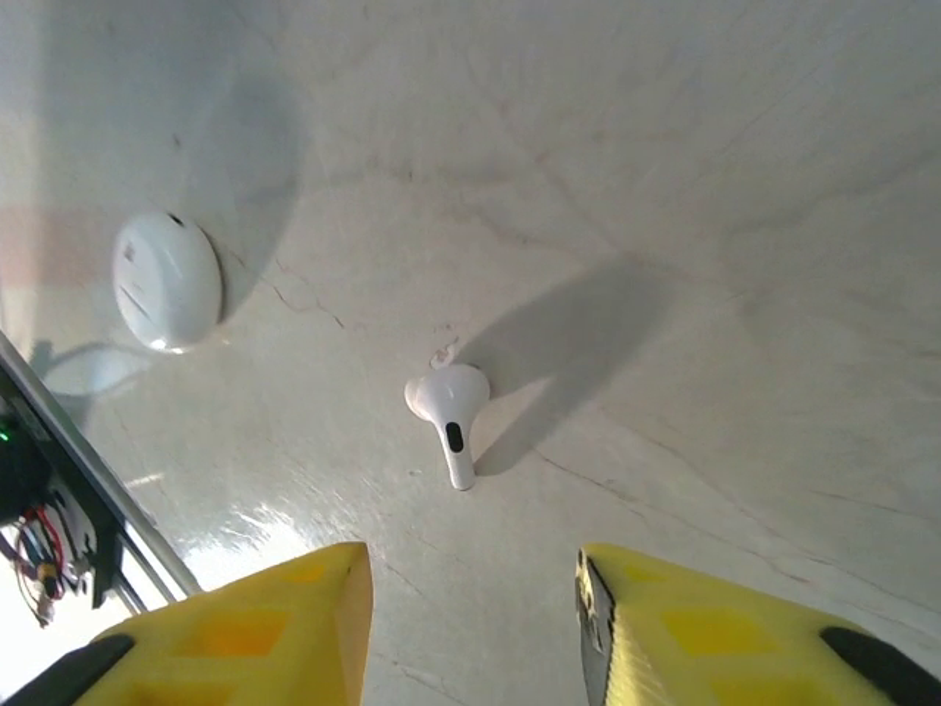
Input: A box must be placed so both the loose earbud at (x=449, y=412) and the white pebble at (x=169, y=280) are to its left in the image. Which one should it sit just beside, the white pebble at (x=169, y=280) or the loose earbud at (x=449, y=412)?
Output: The loose earbud
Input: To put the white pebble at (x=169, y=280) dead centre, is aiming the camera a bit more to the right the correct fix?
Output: No
